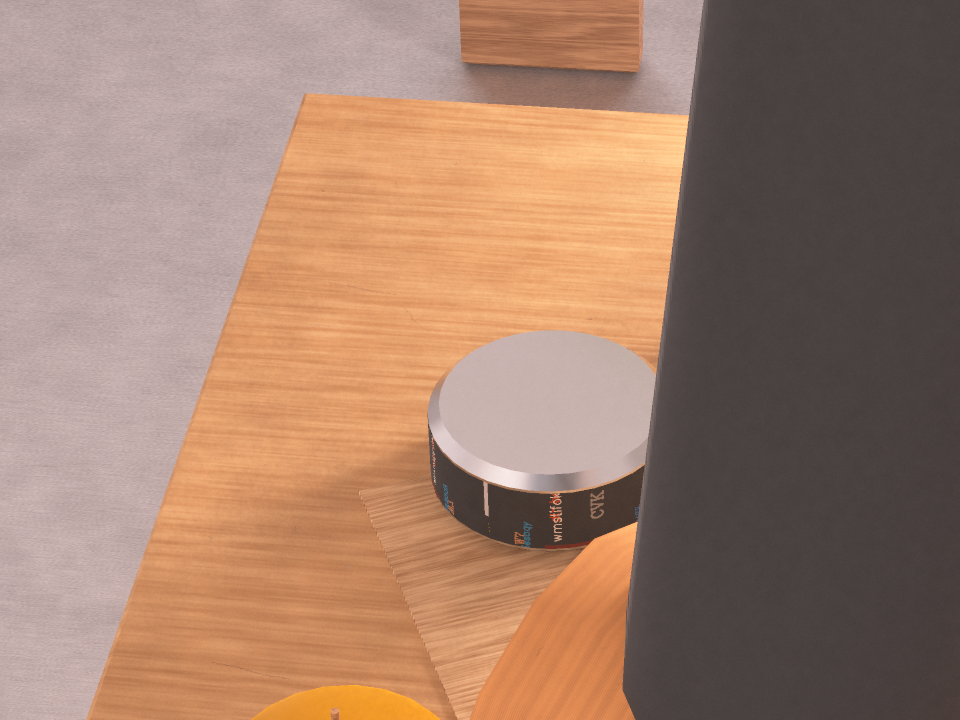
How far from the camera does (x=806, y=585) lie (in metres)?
0.567

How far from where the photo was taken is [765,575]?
0.569m

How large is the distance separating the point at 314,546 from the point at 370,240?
175 millimetres

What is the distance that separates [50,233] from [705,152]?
171.4 centimetres

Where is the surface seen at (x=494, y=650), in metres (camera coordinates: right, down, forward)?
(0.005, 0.095, 0.938)

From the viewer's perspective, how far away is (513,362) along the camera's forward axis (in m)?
0.997

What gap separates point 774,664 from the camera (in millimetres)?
579

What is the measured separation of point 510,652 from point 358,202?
52.3cm

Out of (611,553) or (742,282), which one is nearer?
(742,282)

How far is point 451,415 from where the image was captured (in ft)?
3.203

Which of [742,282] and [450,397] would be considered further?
[450,397]

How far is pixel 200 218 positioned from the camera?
7.311 ft

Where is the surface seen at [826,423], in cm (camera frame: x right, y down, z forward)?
(6.7, 1.2, 54.9)

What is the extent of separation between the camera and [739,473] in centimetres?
56.4

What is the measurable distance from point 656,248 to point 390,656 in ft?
0.786

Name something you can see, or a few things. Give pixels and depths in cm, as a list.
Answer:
- can [542, 438]: 96.6 cm

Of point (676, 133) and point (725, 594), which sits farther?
point (676, 133)

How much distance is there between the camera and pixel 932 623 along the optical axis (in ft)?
1.880
